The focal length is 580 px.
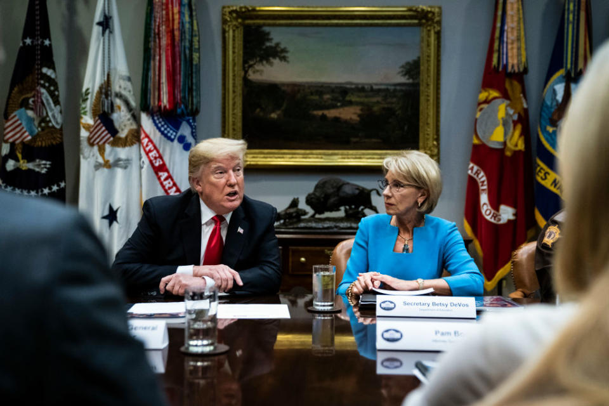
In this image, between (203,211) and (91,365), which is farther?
(203,211)

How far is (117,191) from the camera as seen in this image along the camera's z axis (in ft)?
15.2

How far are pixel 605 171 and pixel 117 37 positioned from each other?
4.58m

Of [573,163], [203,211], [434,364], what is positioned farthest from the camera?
[203,211]

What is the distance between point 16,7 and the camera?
5.04 metres

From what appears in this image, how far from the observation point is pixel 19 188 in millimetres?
4469

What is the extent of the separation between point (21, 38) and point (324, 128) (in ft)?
8.48

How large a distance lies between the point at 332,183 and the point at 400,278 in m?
1.74

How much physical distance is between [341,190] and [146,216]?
1925 millimetres

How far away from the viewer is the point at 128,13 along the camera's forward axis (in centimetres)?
502

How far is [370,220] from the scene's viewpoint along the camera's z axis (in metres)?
2.97

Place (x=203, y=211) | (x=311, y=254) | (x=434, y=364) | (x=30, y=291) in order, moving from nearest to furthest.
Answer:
(x=30, y=291)
(x=434, y=364)
(x=203, y=211)
(x=311, y=254)

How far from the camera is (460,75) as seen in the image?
197 inches

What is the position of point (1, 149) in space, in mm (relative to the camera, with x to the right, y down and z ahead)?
(-2466, -436, 4703)

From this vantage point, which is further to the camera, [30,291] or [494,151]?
[494,151]

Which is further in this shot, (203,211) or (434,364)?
(203,211)

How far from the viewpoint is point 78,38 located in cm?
504

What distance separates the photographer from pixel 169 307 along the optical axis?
2137mm

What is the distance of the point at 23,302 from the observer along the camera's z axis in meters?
0.57

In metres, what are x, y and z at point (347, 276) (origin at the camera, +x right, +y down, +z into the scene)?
(0.21, 0.36, 2.79)

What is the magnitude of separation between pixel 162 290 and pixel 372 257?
1.03m

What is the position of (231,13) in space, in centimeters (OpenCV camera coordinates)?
(-62, -163, 496)

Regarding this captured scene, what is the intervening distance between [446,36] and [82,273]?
192 inches
